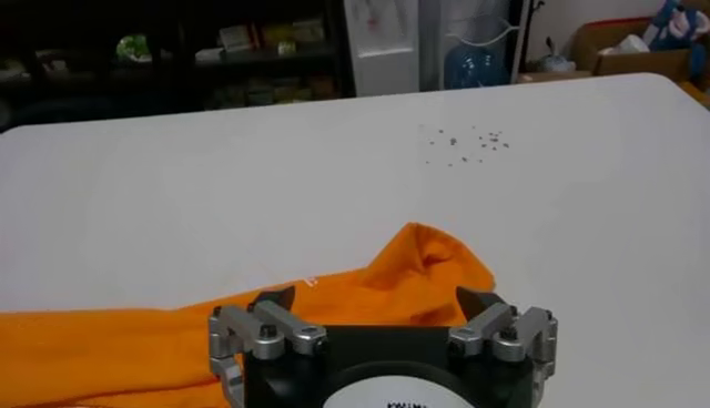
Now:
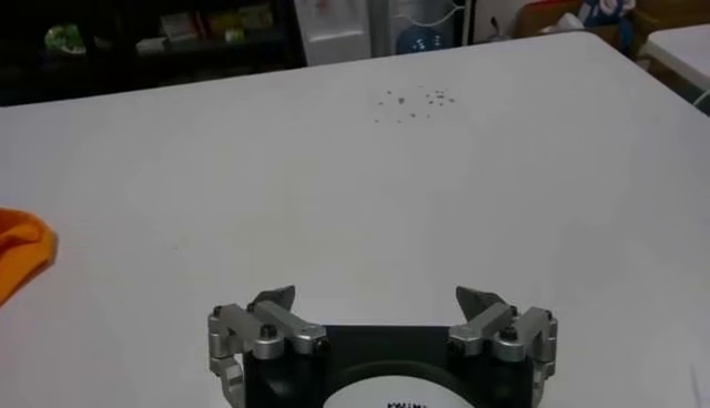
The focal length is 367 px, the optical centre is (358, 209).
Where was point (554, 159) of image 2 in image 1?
[611, 219]
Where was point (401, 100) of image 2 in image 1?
[452, 141]
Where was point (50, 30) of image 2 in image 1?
[122, 40]
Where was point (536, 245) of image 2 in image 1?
[587, 317]
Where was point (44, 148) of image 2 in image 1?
[111, 164]
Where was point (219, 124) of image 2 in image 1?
[270, 153]
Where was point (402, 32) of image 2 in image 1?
[451, 50]
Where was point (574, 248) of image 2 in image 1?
[629, 325]
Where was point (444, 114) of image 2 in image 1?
[494, 159]
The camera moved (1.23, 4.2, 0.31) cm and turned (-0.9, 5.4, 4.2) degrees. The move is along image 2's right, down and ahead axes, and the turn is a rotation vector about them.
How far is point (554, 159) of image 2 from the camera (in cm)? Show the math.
Same point in image 1: (611, 219)
Lens distortion: small
With the camera's turn undone = (611, 219) rotated by (0.9, -5.4, -4.2) degrees = (563, 197)
Disparity in y = 197 − 159 = 38 px
Pixels from centre = 197 − 209 = -12 px
Depth = (focal length × move down − pixels from centre × move ahead) / disparity = (367 × 4.2 − (-12) × 0.31) / 38 = (1541.4 − (-3.72)) / 38 = 1545.12 / 38 = 40.7 cm
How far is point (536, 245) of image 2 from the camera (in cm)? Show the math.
Same point in image 1: (587, 317)
Lens distortion: small
With the camera's turn undone = (587, 317) rotated by (0.9, -5.4, -4.2) degrees = (547, 290)
Disparity in y = 290 − 245 = 45 px
Pixels from centre = 290 − 209 = 81 px
Depth = (focal length × move down − pixels from centre × move ahead) / disparity = (367 × 4.2 − 81 × 0.31) / 45 = (1541.4 − 25.11) / 45 = 1516.29 / 45 = 33.7 cm
